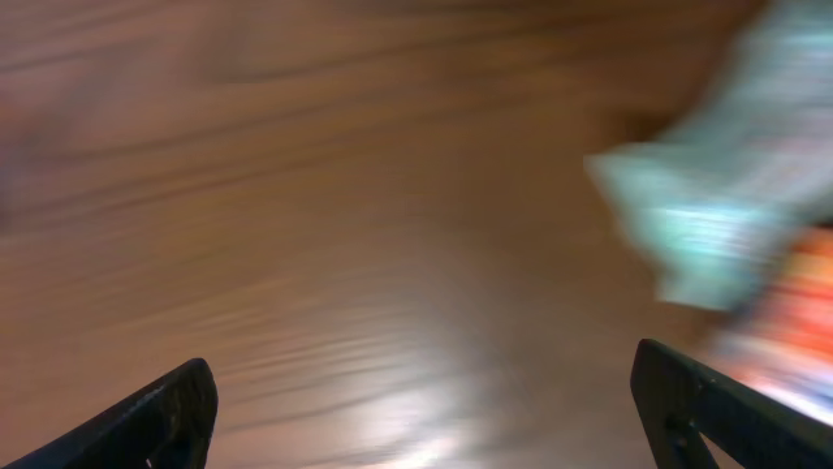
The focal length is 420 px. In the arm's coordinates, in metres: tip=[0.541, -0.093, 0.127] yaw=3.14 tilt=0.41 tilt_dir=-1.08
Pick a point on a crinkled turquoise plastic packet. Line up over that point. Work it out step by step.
Crinkled turquoise plastic packet: at (716, 189)
Where the gripper would land: (463, 282)
Offset right in the picture ≈ 0.115 m
Offset up in the picture ≈ 0.048 m
Picture right, in the arm's axes = (cos(yaw), sin(yaw)) = (cos(3.14), sin(3.14)) = (-1.000, 0.002)
Picture up, in the arm's axes = (-sin(yaw), cos(yaw)) = (-0.002, -1.000)
Move = offset right × picture right + offset up × picture up = 0.115 × (-1.000, 0.002) + 0.048 × (-0.002, -1.000) = (-0.115, -0.048) m
Target = tip + move = (0.541, -0.093) + (-0.115, -0.048) = (0.426, -0.141) m
Length of the move = √((-0.115)² + (-0.048)²) = 0.125 m
Lined up to begin with (within 0.02 m)? 0.125 ≥ 0.02, so no
